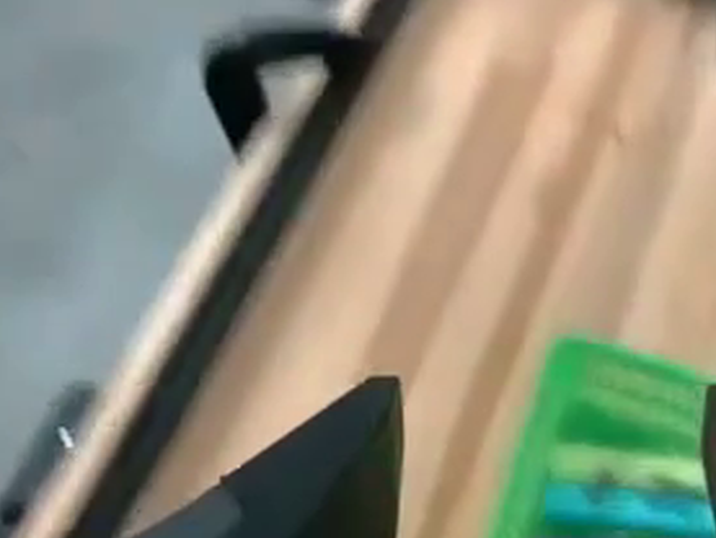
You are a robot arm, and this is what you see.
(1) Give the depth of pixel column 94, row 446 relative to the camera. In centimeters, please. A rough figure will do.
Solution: About 41 centimeters.
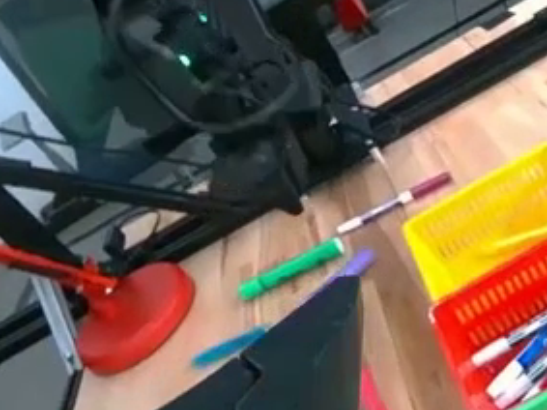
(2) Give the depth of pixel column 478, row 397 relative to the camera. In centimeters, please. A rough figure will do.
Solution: About 38 centimeters.
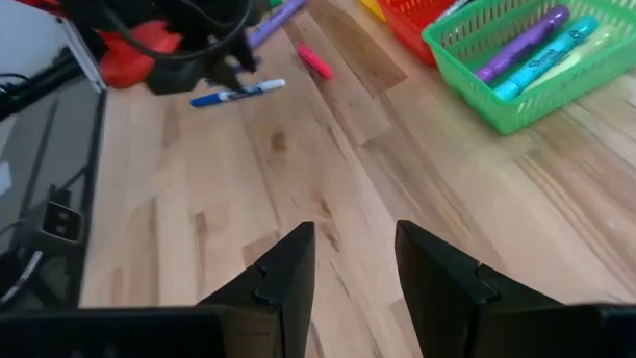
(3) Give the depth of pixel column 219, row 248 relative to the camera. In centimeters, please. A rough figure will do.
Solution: About 32 centimeters.
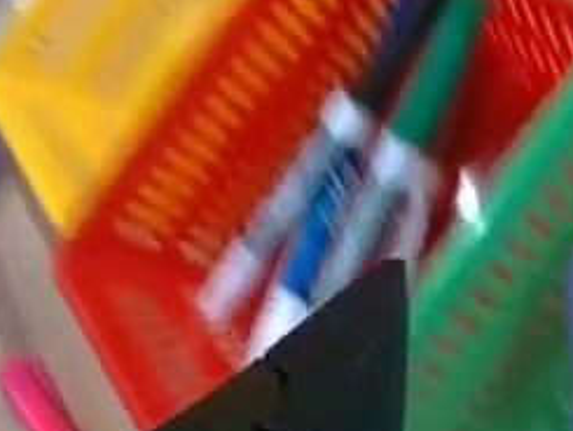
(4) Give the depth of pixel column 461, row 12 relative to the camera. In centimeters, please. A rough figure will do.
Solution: About 19 centimeters.
